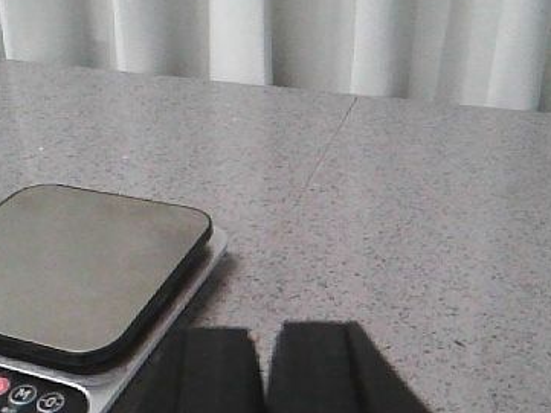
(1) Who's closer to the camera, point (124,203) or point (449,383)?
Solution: point (449,383)
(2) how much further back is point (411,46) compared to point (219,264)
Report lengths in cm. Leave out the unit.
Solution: 25.2
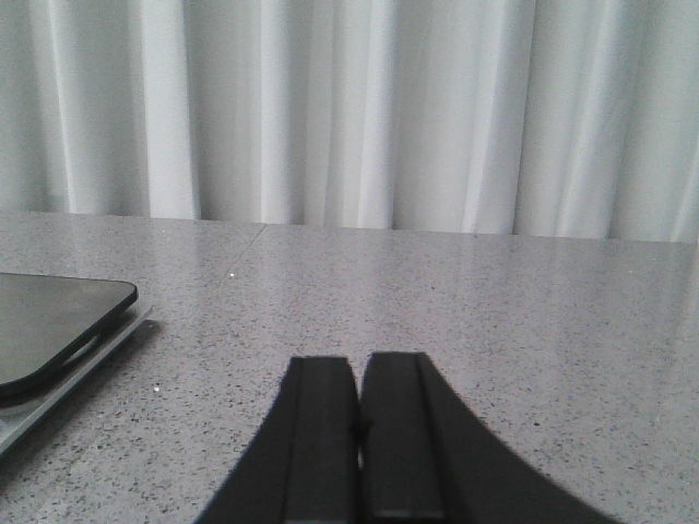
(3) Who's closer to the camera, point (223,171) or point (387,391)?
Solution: point (387,391)
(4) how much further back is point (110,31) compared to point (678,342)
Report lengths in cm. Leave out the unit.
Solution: 25.6
